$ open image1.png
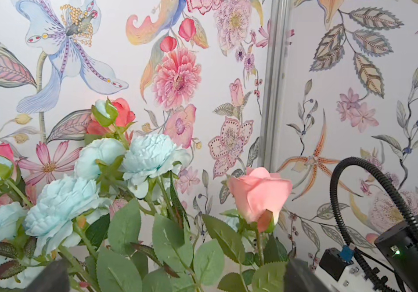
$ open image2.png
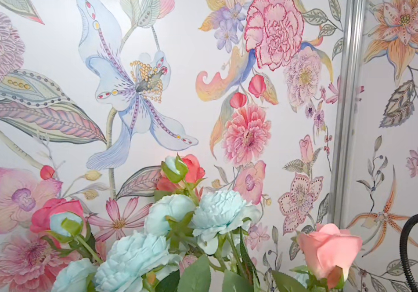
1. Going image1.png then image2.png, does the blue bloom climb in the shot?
No
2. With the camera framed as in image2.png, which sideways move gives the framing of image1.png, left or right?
Right
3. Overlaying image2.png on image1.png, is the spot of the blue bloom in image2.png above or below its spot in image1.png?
Below
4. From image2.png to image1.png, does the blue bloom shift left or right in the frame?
Left
